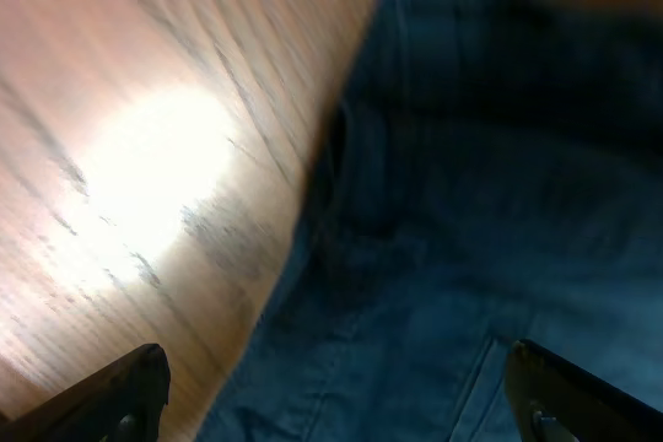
1. How far past the fingertips, in the pointing direction, is the blue cloth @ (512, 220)? No need to be exact.
8 centimetres.
2. Which direction and how far sideways to align the fingertips with the blue cloth? No need to be exact.
Right by 7 centimetres.
